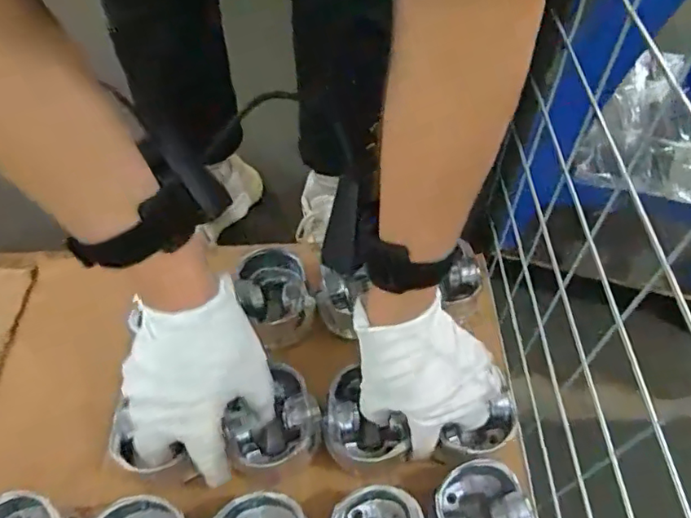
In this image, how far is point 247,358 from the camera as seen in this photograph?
0.39 metres

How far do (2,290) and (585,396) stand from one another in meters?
0.75

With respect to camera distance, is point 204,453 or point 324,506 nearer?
point 204,453

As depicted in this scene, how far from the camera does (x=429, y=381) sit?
1.274 feet

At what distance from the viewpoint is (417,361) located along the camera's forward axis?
385 mm

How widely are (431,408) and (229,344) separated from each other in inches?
6.06

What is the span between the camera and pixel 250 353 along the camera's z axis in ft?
1.28

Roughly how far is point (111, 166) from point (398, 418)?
28.0cm

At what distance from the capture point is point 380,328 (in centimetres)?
38.3

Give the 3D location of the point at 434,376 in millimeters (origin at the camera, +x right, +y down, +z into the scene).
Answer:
(68, 88, 389)

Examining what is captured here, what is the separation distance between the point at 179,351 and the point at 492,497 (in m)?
0.27

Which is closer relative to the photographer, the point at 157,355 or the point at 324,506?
the point at 157,355

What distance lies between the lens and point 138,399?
1.297 feet

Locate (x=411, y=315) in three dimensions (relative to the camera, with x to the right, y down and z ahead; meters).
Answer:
(0.050, 0.041, 0.384)

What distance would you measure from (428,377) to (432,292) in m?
0.06

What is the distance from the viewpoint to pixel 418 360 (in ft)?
1.26

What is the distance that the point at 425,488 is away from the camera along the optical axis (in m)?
0.45

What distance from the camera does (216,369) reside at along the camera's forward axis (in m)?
0.38

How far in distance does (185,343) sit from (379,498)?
19.4cm

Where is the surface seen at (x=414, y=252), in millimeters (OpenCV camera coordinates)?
(45, -4, 333)
